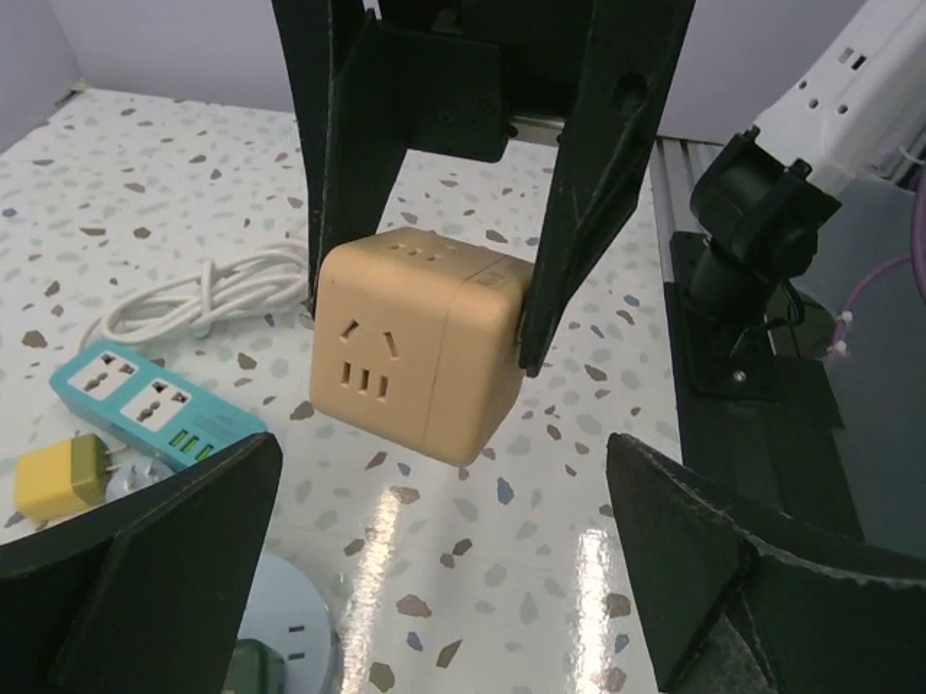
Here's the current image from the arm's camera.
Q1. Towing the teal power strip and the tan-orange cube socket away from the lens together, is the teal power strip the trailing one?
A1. no

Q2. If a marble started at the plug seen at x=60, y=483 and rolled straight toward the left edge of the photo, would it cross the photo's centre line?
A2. no

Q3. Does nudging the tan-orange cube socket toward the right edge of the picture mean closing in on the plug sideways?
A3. no

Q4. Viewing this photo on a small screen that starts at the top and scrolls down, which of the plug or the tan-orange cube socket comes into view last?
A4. the plug

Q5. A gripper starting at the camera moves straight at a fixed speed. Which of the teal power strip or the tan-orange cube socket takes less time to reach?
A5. the tan-orange cube socket

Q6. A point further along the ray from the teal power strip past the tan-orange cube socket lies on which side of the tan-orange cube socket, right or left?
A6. right

